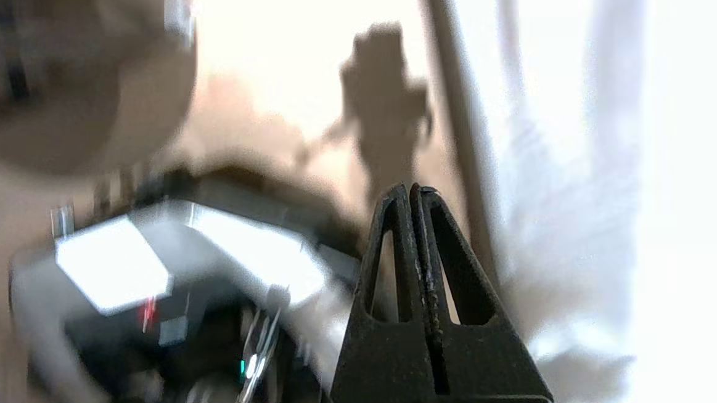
Give me the depth of the spot at pixel column 132, row 81.
~64.8 cm
Give me the depth of the spot at pixel column 119, row 70.
~64.2 cm
Give me the depth of the spot at pixel column 117, row 69.
~64.1 cm
Give me the depth of the spot at pixel column 19, row 26.
~61.1 cm
Give me the depth of the spot at pixel column 73, row 277.
~51.2 cm
Give me the depth of the spot at pixel column 172, row 244.
~49.1 cm
